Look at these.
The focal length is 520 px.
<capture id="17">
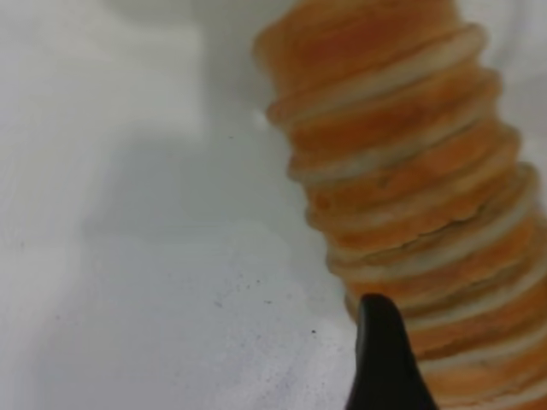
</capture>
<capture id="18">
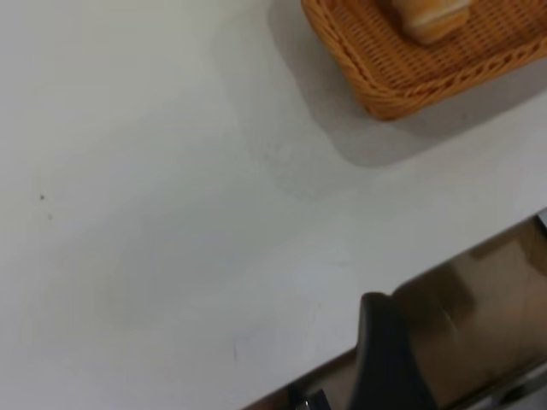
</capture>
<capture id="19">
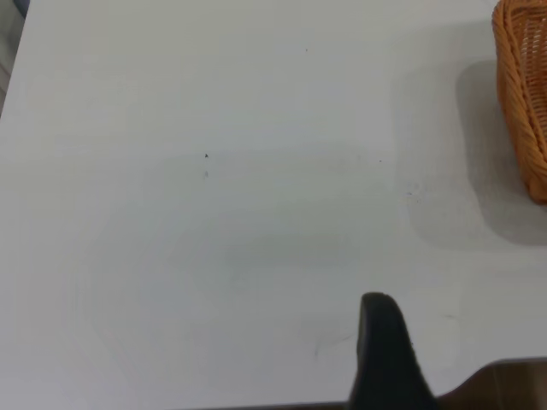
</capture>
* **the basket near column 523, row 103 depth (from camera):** 40.9 cm.
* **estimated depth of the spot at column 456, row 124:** 49.8 cm.
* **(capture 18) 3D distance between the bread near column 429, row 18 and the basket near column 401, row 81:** 5.7 cm.
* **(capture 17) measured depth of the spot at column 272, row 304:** 15.6 cm.
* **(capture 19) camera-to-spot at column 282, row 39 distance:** 56.8 cm.
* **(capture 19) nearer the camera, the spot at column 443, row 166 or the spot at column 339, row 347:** The spot at column 339, row 347.
